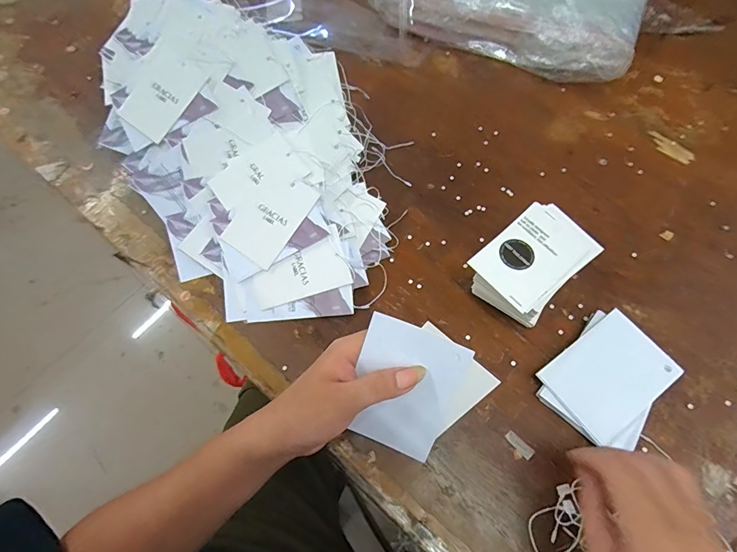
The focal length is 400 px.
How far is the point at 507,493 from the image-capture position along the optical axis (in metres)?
0.31

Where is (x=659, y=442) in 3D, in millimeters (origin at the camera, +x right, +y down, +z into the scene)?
(238, 136, 324)

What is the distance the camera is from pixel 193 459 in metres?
0.30

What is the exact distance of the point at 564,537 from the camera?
296 millimetres

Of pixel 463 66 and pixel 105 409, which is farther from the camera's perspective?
pixel 105 409

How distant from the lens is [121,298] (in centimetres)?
111.4

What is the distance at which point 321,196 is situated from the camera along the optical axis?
1.269 feet

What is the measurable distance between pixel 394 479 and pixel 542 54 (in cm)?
50.0

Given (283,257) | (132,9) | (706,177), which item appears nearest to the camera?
(283,257)

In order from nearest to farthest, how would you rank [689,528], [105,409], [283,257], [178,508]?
[689,528] < [178,508] < [283,257] < [105,409]

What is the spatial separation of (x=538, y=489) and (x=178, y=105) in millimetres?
487

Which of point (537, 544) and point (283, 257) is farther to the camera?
point (283, 257)

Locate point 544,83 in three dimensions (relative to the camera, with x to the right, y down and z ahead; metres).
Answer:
(0.220, -0.240, 0.496)

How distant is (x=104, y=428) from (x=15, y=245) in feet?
1.97

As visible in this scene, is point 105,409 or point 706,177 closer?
point 706,177

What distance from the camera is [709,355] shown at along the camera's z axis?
1.155 feet

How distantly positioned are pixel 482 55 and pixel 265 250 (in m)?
0.39

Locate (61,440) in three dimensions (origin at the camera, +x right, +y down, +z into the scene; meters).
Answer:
(-0.779, 0.418, 1.007)

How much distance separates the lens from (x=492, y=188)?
0.43 meters

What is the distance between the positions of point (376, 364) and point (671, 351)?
273 millimetres

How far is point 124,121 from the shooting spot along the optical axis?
419mm

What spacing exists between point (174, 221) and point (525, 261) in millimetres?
334

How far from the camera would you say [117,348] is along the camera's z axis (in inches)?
42.62
